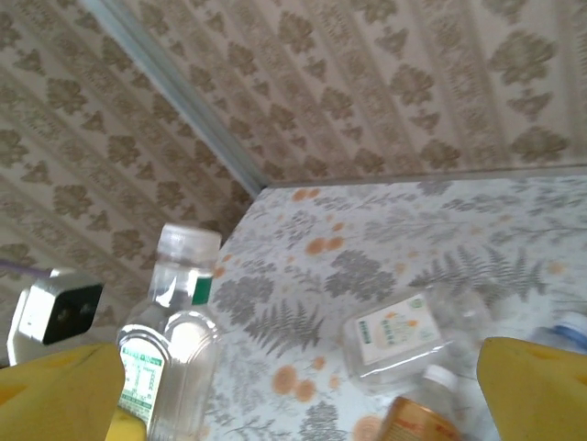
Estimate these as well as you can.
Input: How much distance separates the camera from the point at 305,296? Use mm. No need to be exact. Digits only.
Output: 585
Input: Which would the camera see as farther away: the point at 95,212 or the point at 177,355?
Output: point at 95,212
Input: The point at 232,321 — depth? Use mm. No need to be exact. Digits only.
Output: 643
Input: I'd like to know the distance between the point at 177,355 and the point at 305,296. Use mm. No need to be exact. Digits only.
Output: 382
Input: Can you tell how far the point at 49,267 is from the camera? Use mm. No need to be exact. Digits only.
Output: 654
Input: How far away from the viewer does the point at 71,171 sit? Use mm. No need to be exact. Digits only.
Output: 673
